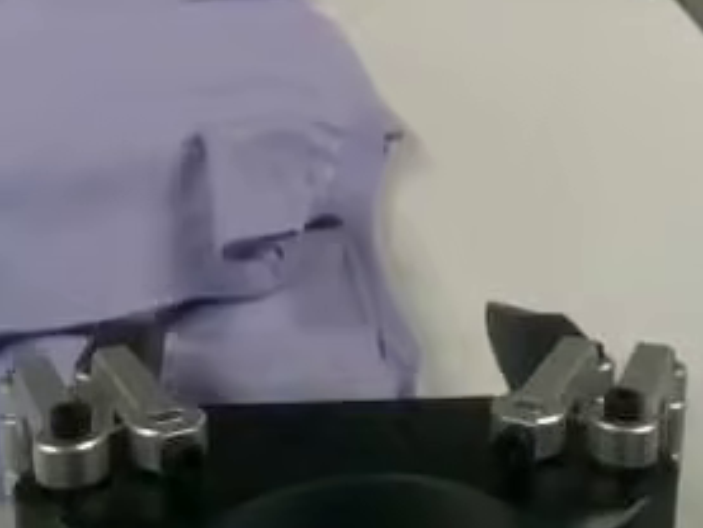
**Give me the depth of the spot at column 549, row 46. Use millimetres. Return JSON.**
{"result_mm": 460}

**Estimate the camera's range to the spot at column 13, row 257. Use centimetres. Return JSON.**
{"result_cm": 27.0}

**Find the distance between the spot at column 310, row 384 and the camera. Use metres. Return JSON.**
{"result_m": 0.245}

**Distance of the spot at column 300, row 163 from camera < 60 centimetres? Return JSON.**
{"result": true}

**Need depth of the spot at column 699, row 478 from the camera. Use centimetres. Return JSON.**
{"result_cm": 24.5}

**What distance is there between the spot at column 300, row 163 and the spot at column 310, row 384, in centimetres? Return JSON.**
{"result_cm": 11.0}

